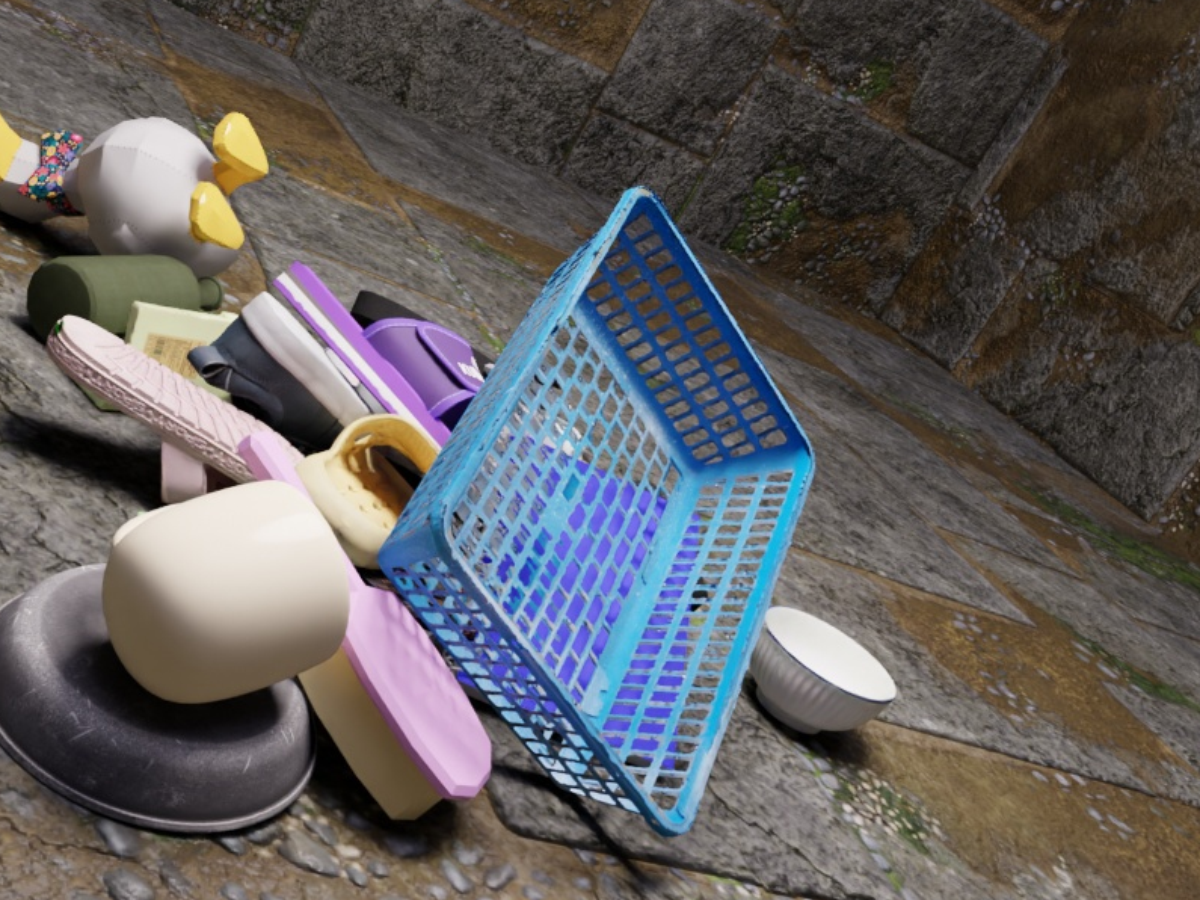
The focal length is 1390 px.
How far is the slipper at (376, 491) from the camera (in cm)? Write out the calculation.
Edge pixels: (327, 523), (435, 443)
Physical span across the view ≈ 9.4 cm
Span in pixels = √((435 - 327)² + (523 - 443)²) = 134 px
Depth = focal length · physical span / span in pixels = 1390 · 9.4 / 134 = 97.5 cm
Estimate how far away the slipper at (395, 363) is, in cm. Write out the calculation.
Edge pixels: (271, 284), (476, 394)
Physical span across the view ≈ 18.6 cm
Span in pixels = √((476 - 271)² + (394 - 284)²) = 233 px
Depth = focal length · physical span / span in pixels = 1390 · 18.6 / 233 = 111.0 cm
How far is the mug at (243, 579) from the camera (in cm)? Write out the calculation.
Edge pixels: (102, 592), (349, 592)
Physical span across the view ≈ 12.2 cm
Span in pixels = 349 - 102 = 247 px
Depth = focal length · physical span / span in pixels = 1390 · 12.2 / 247 = 68.7 cm
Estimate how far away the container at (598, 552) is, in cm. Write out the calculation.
Edge pixels: (630, 191), (679, 833)
Physical span across the view ≈ 41.2 cm
Span in pixels = √((679 - 630)² + (833 - 191)²) = 644 px
Depth = focal length · physical span / span in pixels = 1390 · 41.2 / 644 = 88.9 cm
